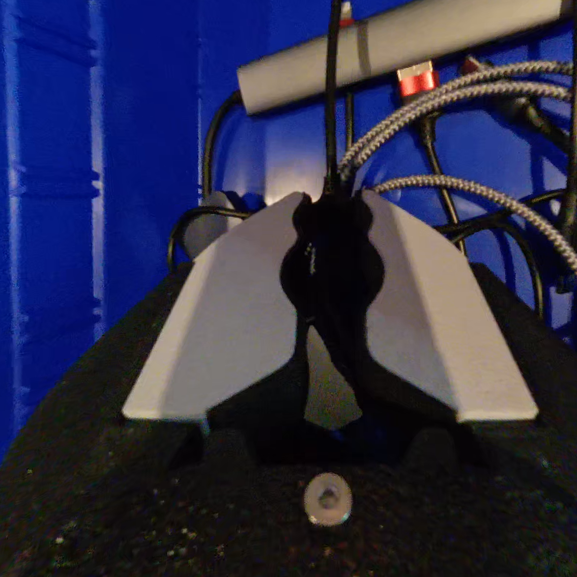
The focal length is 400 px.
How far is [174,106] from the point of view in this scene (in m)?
0.169

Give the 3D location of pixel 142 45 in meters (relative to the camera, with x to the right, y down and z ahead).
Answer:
(-0.058, -0.097, 0.152)

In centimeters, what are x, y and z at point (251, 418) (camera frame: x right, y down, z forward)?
(-0.6, 2.1, 7.3)

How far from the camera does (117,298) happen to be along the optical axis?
6.42 inches

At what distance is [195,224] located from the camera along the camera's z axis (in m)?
0.175

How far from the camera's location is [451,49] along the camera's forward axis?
0.386 feet

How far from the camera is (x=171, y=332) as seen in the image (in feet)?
0.270

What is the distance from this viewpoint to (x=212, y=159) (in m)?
0.176

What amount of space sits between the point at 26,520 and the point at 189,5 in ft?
0.625

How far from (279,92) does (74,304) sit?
10.8cm

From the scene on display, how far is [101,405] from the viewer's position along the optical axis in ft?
0.235

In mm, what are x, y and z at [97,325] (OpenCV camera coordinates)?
(-70, 11, 159)

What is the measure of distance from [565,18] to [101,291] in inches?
7.21

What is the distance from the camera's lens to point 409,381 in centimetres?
7.0

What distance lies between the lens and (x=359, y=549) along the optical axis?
50mm
